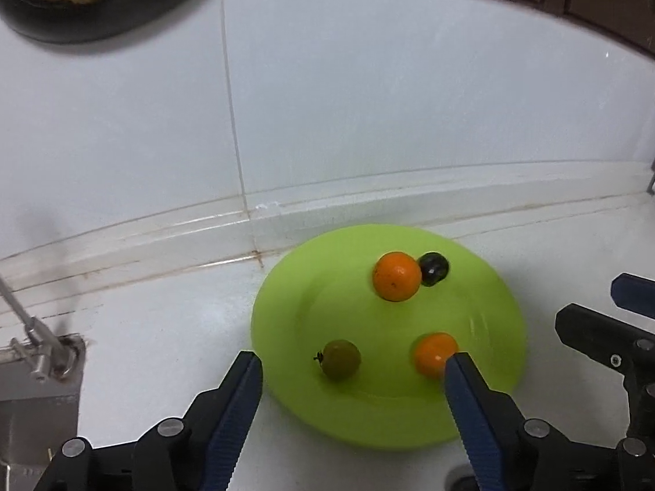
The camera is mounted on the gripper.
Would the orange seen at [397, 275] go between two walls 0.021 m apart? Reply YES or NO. NO
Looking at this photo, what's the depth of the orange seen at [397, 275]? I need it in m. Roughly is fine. 0.28
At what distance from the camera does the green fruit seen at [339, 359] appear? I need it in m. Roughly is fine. 0.24
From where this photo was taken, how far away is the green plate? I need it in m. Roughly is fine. 0.30
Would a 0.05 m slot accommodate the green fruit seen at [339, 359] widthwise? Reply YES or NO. YES
